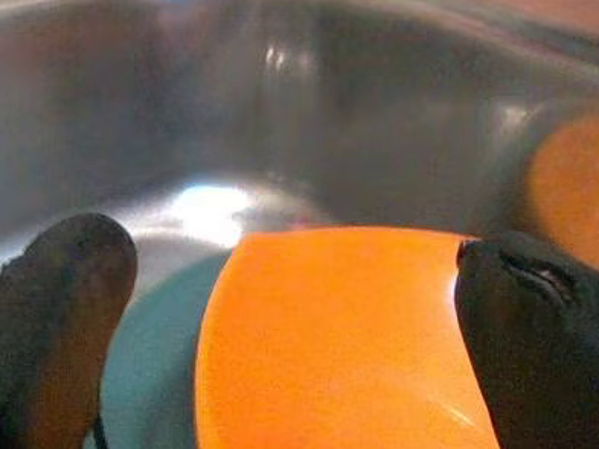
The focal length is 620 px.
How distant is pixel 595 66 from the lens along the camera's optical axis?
0.255 metres

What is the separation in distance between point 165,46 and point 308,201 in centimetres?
12.5

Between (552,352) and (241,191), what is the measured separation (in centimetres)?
31.5

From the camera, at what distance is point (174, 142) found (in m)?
0.361

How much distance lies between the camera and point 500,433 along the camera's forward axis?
0.294 ft

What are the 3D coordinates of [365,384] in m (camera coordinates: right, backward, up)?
(0.025, -0.253, -0.064)

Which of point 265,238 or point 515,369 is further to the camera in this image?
point 265,238

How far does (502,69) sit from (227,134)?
0.161 meters

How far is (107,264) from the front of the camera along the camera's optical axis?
87 millimetres

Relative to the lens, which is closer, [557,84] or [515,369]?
[515,369]

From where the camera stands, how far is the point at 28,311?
6.7 centimetres

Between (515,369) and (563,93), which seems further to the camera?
(563,93)

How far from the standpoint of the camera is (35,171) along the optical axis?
31.7cm

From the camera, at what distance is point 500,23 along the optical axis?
295 mm

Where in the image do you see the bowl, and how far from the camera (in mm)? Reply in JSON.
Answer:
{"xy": [354, 388], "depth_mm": 251}

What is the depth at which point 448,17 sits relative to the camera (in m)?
0.299

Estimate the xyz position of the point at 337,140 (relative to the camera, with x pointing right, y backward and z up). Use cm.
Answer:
(2.1, -36.0, 4.8)

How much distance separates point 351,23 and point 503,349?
0.268 metres
